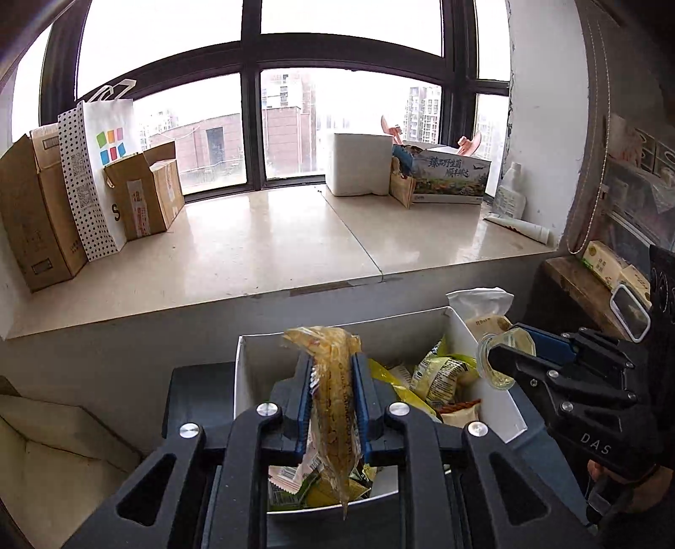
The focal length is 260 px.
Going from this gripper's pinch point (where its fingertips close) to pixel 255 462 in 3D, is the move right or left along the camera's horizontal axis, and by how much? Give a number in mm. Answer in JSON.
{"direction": "left", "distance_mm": 20}

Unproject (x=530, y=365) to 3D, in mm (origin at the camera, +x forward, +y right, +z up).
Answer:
(120, 120, -44)

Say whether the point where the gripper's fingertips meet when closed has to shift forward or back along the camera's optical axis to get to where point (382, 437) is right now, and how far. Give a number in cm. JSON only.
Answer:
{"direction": "back", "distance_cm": 5.9}

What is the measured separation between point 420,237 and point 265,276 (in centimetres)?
31.3

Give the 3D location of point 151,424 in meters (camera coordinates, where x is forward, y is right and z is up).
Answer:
(0.478, -0.465, -0.336)

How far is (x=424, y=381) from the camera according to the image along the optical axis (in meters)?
0.302

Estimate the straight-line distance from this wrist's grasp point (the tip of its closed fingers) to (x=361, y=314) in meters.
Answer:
0.292

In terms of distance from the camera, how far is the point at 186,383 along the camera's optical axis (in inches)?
14.53

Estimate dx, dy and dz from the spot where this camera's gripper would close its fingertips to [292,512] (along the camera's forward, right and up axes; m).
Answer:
(0.018, -0.032, -0.139)

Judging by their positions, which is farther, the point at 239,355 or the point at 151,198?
the point at 151,198

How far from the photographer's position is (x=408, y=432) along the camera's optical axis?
67 mm

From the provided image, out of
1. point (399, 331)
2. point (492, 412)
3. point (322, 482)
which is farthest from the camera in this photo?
point (399, 331)

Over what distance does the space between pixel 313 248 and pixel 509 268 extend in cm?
42.3

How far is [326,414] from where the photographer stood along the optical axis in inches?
4.01

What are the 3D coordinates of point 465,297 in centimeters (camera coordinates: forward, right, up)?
(35.1, 19.6, -0.7)

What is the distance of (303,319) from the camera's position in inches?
15.46

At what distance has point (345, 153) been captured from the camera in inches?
23.77

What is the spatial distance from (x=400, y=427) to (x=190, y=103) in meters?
0.914

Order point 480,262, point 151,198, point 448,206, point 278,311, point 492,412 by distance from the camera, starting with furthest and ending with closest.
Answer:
point 448,206 > point 151,198 > point 480,262 > point 278,311 > point 492,412

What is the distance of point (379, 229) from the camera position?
1.705 ft

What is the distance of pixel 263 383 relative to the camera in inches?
13.76

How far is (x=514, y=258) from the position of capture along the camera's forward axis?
18.10 inches

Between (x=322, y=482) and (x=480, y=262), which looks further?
(x=480, y=262)

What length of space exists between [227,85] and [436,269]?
2.575ft

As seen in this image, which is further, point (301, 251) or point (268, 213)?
point (268, 213)

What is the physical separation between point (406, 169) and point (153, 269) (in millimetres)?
636
